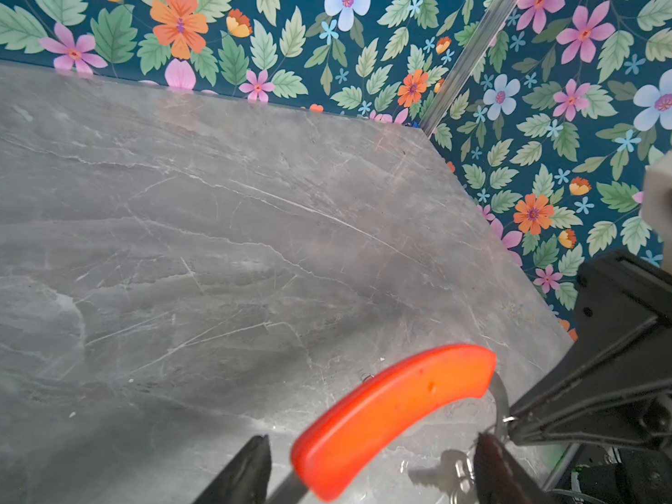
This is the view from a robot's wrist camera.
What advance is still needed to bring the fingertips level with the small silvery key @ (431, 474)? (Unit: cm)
15.3 cm

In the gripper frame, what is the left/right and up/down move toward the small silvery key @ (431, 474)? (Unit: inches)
2.6 in right and 9.9 in down

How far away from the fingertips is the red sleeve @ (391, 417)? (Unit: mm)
14 mm

